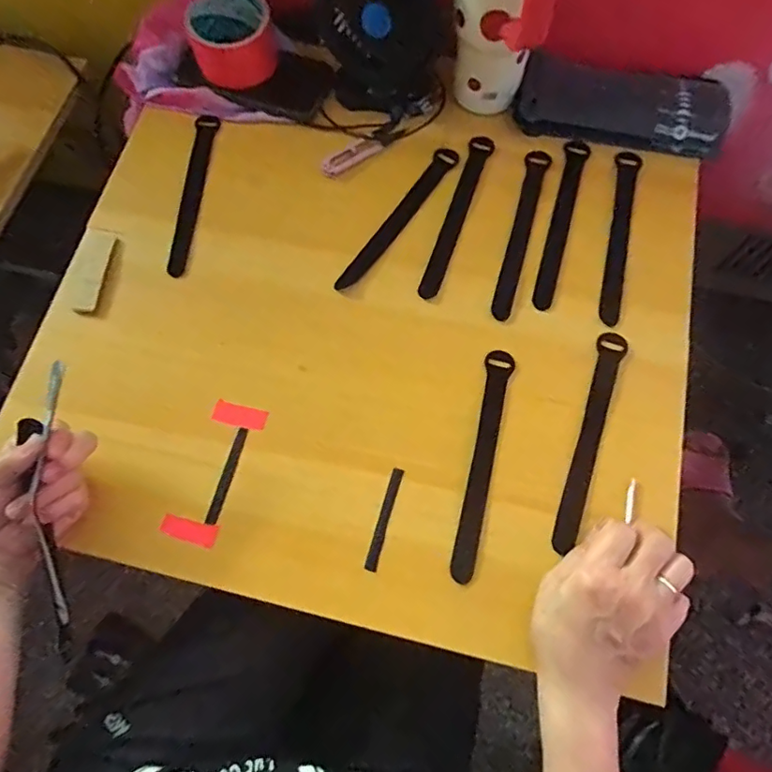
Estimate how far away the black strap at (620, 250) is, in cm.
51.1
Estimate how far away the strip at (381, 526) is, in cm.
43.5
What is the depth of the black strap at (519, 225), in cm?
51.5
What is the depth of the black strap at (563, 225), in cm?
52.0
